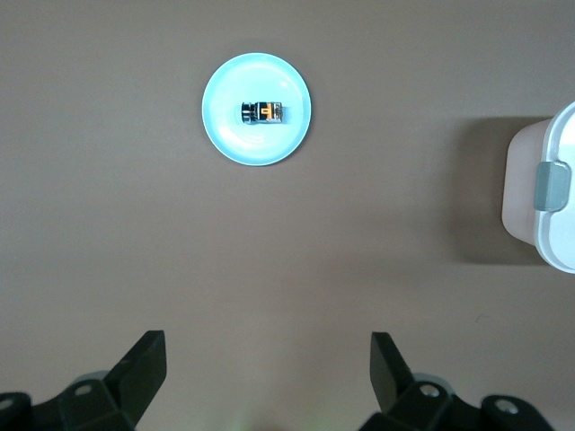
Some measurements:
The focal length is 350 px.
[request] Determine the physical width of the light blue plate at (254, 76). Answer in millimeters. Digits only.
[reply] 184
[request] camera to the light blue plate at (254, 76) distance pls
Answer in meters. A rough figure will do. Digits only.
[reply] 0.59
